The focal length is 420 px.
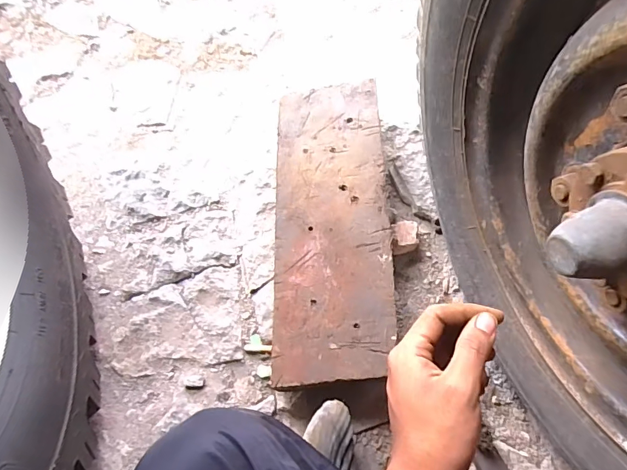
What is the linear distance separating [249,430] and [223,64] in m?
0.732

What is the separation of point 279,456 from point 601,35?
383mm

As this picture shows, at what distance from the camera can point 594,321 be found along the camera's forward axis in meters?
0.376

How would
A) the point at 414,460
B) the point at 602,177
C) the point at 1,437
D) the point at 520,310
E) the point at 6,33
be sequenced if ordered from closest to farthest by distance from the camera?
the point at 414,460 → the point at 602,177 → the point at 1,437 → the point at 520,310 → the point at 6,33

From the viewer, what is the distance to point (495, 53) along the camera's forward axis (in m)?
0.395

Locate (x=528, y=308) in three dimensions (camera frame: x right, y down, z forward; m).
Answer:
(0.250, 0.085, 0.480)

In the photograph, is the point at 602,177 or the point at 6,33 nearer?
the point at 602,177

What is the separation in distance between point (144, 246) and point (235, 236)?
141mm

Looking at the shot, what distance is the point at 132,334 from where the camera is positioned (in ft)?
2.026

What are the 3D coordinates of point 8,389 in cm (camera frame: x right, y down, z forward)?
(-28.1, 14.3, 40.3)

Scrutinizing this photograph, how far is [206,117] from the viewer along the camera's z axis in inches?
31.28

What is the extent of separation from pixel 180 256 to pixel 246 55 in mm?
454

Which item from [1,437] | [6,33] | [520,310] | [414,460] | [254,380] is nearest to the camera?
[414,460]

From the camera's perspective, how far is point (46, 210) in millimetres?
543

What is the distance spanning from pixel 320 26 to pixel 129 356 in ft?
2.478

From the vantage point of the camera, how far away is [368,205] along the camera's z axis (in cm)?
58.7

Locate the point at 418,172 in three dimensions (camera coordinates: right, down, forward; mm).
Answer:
(170, -101, 680)

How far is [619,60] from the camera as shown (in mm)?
280

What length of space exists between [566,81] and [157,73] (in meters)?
0.738

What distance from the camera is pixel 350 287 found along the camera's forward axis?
1.750 feet

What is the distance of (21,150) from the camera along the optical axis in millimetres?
528

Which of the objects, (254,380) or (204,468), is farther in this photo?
(254,380)

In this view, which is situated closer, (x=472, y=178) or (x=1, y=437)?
(x=1, y=437)
